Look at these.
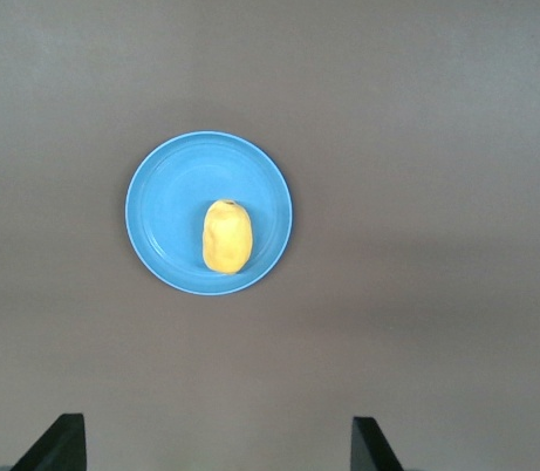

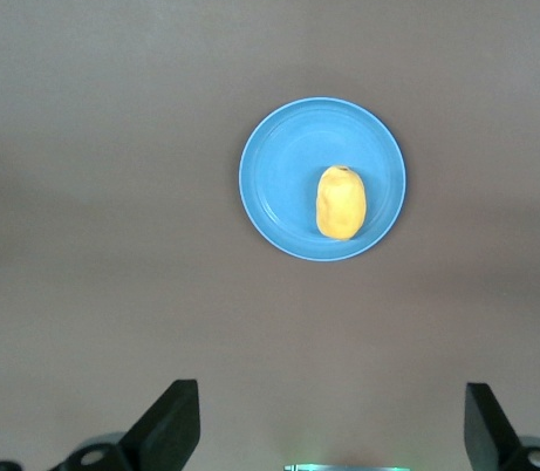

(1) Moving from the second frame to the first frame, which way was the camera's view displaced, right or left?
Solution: right
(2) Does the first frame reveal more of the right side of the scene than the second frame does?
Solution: yes
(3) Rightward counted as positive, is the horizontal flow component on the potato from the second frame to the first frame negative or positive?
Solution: negative
